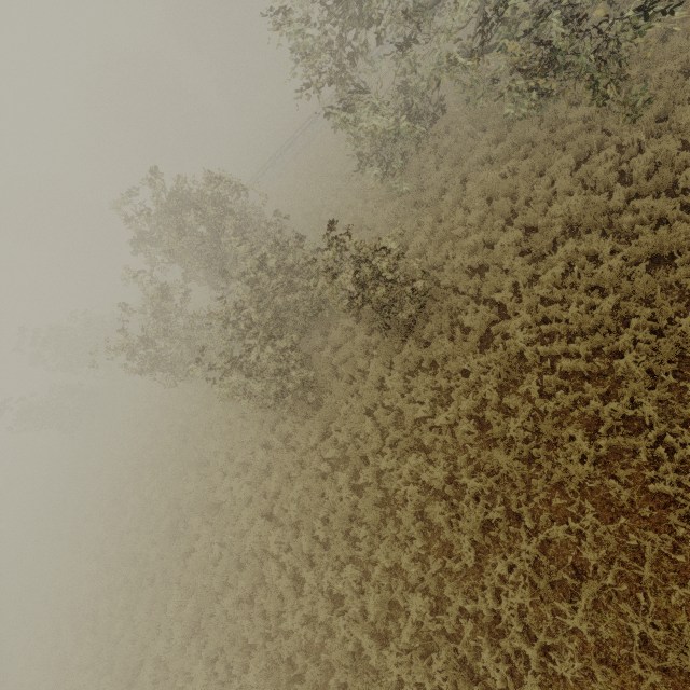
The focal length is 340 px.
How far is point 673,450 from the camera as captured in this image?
606 cm

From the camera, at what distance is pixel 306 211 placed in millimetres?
20609

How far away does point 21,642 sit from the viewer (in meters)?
17.5

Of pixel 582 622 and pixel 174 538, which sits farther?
pixel 174 538

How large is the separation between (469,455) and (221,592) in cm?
900

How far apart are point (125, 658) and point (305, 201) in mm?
23405

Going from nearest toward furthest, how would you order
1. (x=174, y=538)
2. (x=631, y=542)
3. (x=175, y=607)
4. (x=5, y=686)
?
(x=631, y=542), (x=175, y=607), (x=174, y=538), (x=5, y=686)

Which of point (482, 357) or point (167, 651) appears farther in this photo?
point (167, 651)

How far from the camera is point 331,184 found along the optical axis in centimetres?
2072

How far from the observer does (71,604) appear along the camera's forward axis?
52.1 ft

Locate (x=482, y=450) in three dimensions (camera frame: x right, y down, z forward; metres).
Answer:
(3.23, 2.47, 8.10)

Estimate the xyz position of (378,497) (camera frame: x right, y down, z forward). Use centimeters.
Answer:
(86, 387, 875)

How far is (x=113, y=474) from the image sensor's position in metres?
19.3

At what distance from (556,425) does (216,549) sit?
11.1 metres

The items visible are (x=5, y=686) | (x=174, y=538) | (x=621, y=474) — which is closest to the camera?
(x=621, y=474)

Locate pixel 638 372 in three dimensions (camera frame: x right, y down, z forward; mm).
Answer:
(5632, 527, 6613)

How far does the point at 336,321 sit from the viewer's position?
1338 cm

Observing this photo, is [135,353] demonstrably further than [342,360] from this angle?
Yes

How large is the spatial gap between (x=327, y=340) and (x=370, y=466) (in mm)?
5096

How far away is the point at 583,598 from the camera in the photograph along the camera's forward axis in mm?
5547

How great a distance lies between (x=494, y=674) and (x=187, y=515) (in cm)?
1207
